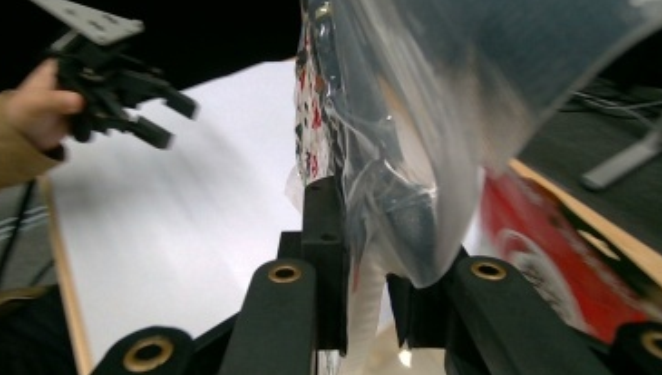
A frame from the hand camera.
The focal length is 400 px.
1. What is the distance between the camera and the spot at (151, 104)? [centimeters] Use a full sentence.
From the lens, the spot at (151, 104) is about 66.1 centimeters away.
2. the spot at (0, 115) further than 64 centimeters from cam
no
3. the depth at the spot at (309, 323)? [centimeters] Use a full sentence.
From where the picture was taken, the spot at (309, 323) is about 6.1 centimeters away.
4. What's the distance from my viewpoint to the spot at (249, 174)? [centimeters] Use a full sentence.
From where the picture was taken, the spot at (249, 174) is about 54.2 centimeters away.
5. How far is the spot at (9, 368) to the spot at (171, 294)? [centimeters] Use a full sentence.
From the spot at (9, 368) to the spot at (171, 294) it is 18.7 centimeters.
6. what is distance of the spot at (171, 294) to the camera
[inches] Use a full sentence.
The range from the camera to the spot at (171, 294) is 16.4 inches.
